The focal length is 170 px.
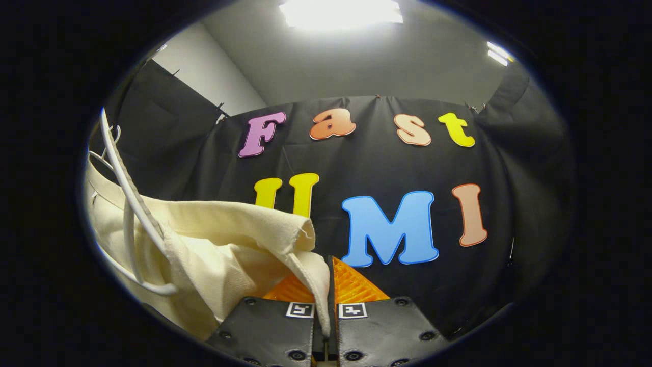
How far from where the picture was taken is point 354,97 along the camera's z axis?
820 millimetres

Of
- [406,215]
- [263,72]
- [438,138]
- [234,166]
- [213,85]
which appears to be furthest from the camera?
[263,72]

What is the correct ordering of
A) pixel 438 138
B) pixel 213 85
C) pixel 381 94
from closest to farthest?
1. pixel 438 138
2. pixel 213 85
3. pixel 381 94

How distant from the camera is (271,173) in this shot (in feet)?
2.244

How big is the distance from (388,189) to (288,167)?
0.415 metres

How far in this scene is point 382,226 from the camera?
1.620ft

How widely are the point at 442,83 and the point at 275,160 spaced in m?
2.583

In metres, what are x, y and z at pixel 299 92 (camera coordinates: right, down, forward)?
(-0.422, -1.648, 2.089)

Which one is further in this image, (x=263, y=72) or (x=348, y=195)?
(x=263, y=72)

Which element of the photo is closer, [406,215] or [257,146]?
[406,215]

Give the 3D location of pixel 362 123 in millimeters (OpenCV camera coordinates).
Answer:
(168, -342, 711)

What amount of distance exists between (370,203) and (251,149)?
0.660 m

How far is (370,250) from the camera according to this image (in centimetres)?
46.8

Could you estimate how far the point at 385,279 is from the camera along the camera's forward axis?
0.410 m

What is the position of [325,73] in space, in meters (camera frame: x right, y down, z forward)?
(-0.023, -1.742, 1.717)

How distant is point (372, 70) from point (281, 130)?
1853mm

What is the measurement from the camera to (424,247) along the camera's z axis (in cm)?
42.9

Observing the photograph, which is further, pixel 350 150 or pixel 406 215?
pixel 350 150

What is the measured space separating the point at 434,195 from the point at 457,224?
0.507ft

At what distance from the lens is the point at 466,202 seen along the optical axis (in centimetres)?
45.8

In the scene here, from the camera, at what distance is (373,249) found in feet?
1.531

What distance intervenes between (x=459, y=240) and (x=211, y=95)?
2603mm

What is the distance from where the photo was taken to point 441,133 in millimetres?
608
